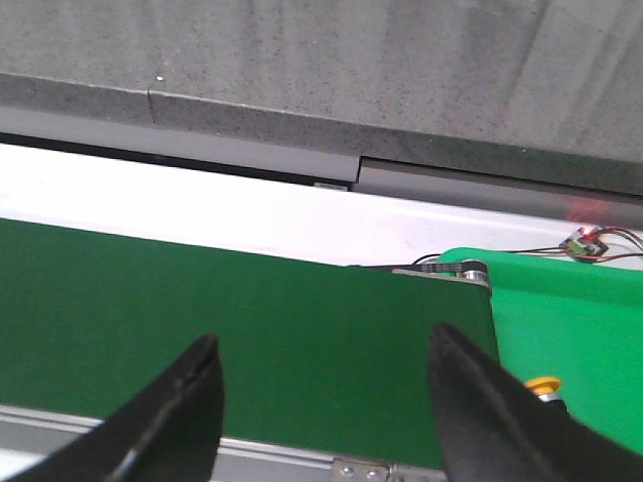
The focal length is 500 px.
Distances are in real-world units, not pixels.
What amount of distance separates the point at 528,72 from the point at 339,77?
0.241 metres

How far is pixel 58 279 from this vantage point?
1.216 feet

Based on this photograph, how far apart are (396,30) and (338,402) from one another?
0.531 metres

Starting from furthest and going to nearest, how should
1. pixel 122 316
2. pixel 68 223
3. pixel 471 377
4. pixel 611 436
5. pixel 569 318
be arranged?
pixel 68 223, pixel 569 318, pixel 611 436, pixel 122 316, pixel 471 377

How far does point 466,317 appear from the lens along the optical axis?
0.381 meters

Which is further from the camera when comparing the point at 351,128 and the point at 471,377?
the point at 351,128

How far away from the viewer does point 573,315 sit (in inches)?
18.85

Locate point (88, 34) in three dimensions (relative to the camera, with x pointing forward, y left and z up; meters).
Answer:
(0.588, 0.272, 0.241)

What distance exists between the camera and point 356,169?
565mm

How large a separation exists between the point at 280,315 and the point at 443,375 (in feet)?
0.897

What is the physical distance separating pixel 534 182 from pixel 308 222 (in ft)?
0.840

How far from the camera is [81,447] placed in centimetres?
7.1

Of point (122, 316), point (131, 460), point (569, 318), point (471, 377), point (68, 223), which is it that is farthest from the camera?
point (68, 223)

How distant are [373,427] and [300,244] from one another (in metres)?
0.231

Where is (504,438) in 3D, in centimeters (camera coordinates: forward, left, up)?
(7.3, -2.6, -2.8)

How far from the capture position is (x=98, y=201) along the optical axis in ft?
1.749

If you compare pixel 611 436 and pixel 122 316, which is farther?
pixel 611 436

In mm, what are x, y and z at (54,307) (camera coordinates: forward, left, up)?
(354, 185, -46)

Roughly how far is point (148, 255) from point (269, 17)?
1.380 ft

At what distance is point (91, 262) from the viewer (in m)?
0.385

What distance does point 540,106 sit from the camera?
0.566m

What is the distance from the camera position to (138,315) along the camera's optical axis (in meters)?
0.356
